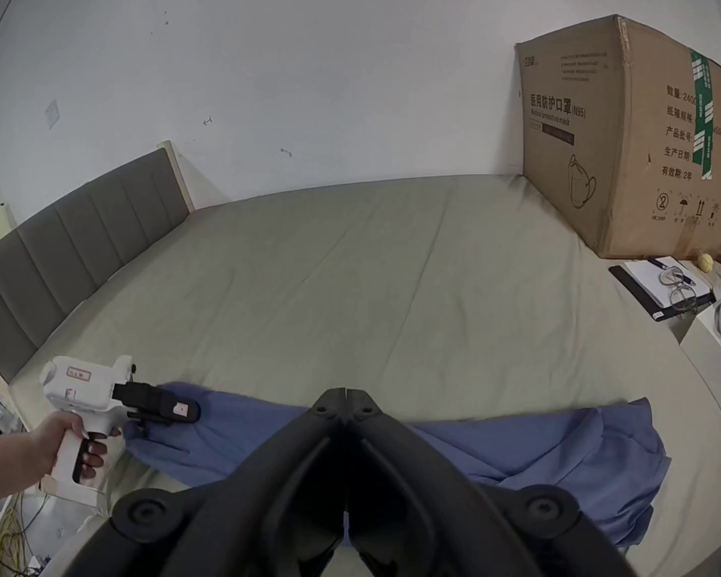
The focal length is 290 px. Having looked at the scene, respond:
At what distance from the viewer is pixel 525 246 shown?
54.9 centimetres

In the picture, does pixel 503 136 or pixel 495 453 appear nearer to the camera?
pixel 495 453

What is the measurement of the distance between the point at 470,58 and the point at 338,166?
0.65m

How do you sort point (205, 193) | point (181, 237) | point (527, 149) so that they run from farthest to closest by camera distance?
point (205, 193) > point (181, 237) > point (527, 149)

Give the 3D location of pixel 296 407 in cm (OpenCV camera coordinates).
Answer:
(-7.8, 14.9, 33.7)

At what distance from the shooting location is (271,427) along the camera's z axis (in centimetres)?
30.4

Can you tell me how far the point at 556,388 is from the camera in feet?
0.98

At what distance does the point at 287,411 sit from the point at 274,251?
45.6 centimetres

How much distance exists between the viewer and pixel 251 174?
3.679ft

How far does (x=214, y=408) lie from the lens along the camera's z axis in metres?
0.33

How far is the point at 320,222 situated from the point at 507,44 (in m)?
0.91

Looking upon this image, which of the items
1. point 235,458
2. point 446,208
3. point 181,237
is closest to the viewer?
point 235,458

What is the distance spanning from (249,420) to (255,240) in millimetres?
560

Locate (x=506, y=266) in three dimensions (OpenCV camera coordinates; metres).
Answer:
(0.279, -0.039, 0.505)

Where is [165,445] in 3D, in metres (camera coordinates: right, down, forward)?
(-0.255, 0.216, 0.290)

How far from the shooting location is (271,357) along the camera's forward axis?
1.355ft

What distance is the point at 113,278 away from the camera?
76.8 cm

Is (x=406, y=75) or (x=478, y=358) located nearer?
(x=478, y=358)

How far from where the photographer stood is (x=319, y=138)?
995 millimetres

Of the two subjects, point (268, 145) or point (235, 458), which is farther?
point (268, 145)

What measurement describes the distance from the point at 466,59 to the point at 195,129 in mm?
1143

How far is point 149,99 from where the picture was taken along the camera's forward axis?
910mm

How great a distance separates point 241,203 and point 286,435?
1.23 metres
